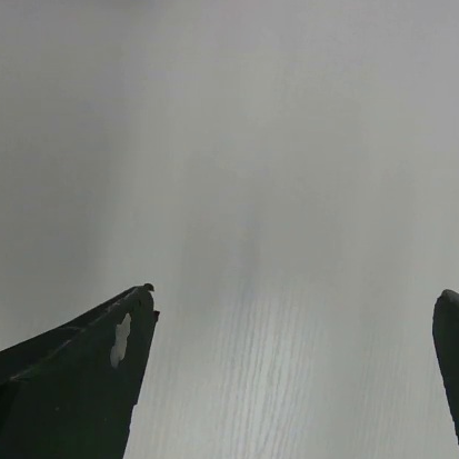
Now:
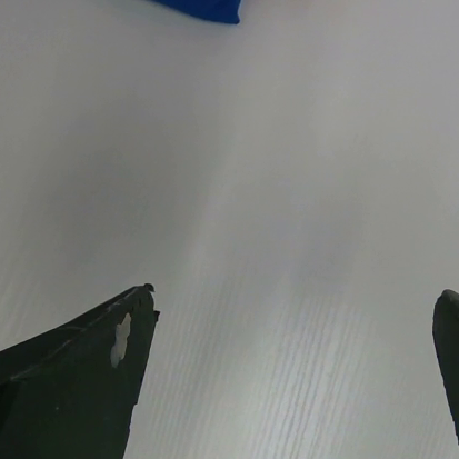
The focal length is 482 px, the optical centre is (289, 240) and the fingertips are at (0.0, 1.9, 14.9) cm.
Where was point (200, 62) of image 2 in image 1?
[119, 30]
